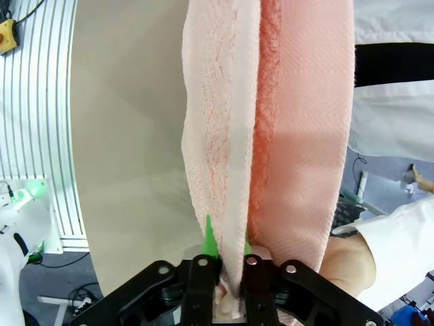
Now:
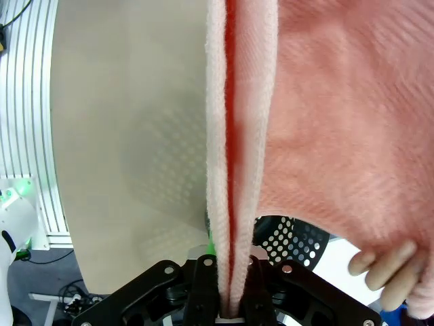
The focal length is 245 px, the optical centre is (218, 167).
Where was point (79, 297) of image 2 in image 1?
[89, 301]
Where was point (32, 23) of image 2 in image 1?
[46, 21]
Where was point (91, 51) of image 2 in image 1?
[112, 48]
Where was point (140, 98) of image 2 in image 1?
[162, 97]
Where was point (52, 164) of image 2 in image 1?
[67, 165]
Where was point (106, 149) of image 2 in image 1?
[127, 149]
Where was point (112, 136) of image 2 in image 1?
[132, 135]
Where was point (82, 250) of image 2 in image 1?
[98, 254]
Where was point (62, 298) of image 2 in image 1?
[71, 301]
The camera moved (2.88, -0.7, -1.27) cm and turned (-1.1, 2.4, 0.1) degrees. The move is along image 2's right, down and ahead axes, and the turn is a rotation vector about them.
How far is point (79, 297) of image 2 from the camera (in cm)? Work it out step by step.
Match in image 1: (89, 301)
Lens distortion: too large to triangulate
Estimated depth ≈ 150.7 cm
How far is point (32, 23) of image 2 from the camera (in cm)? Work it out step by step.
Match in image 1: (46, 21)
Lens distortion: too large to triangulate
Estimated depth ≈ 43.1 cm
